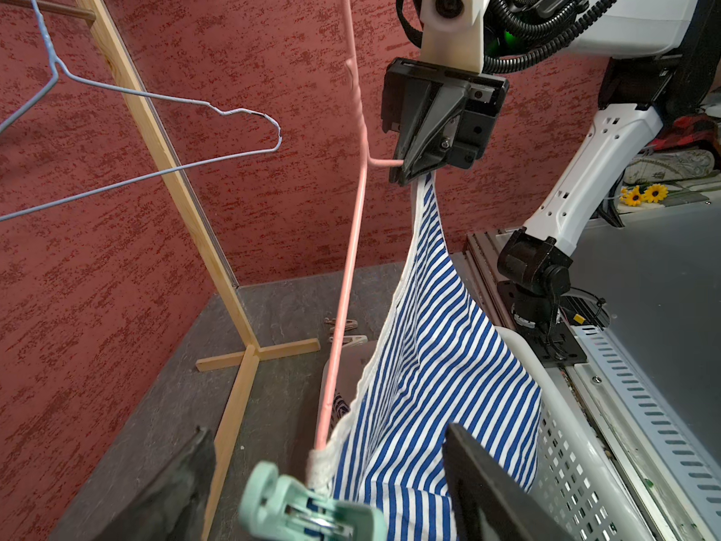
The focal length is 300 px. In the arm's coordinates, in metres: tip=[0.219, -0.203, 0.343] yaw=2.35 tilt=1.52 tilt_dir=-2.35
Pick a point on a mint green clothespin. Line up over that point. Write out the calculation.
Mint green clothespin: at (346, 517)
Spot straight below the gripper: below the picture
Offset right in the picture ~ 0.004 m
Offset up in the picture ~ -0.018 m (measured in the arm's xy plane; from this camera angle, the point appears above the landing spot)
Picture right, in the arm's axes = (cos(yaw), sin(yaw)) = (cos(2.35), sin(2.35)) = (-0.703, 0.711)
Picture up, in the arm's axes = (-sin(yaw), cos(yaw)) = (-0.711, -0.703)
Move = offset right * picture right + offset up * picture up = 0.004 * (-0.703, 0.711) + (-0.018) * (-0.711, -0.703) = (0.010, 0.015) m
Target = tip + move = (0.219, -0.203) + (0.010, 0.015) = (0.229, -0.188) m
Length of the move = sqrt(0.010**2 + 0.015**2) = 0.018 m
Lined up to begin with (within 0.02 m)? 0.018 < 0.02, so yes
